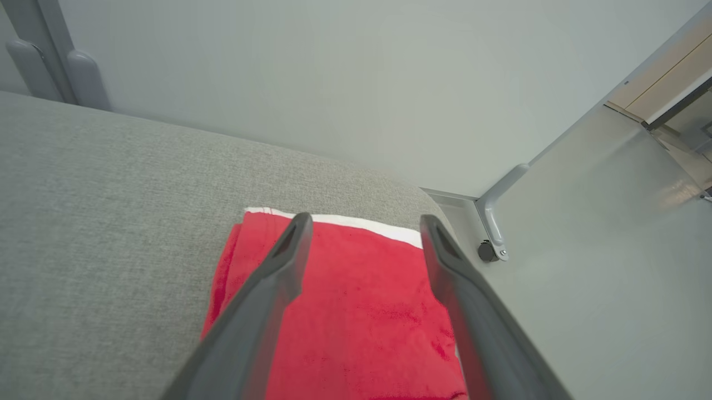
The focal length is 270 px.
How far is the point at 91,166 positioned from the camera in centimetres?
18.4

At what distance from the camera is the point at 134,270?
0.507ft

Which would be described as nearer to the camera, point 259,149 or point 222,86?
point 259,149

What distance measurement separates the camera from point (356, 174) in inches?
11.87

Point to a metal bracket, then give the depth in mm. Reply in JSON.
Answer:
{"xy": [492, 233], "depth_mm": 658}

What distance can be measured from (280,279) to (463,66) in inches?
20.73

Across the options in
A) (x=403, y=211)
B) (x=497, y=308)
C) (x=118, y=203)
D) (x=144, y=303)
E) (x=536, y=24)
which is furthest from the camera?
(x=536, y=24)

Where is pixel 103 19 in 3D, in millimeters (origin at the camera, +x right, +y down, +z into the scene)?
(-365, -261, 373)

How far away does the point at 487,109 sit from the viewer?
0.56 m

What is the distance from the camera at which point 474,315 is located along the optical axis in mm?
66

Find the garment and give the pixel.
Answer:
[356,311]

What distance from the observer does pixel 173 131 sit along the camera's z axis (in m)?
0.24

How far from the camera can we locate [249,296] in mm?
71

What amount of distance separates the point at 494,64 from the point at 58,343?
0.62m

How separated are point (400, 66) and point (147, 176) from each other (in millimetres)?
422

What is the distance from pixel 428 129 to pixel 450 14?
0.729 ft

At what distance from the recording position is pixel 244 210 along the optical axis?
20.7cm

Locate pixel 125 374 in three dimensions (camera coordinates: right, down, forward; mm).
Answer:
(-112, 85, 127)

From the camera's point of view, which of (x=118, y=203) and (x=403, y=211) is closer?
(x=118, y=203)
